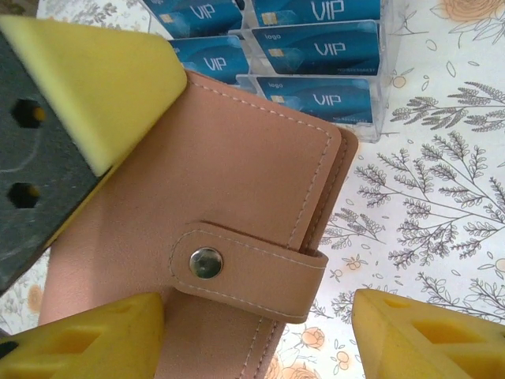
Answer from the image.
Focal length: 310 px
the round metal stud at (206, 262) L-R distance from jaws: Left by 1.4 centimeters
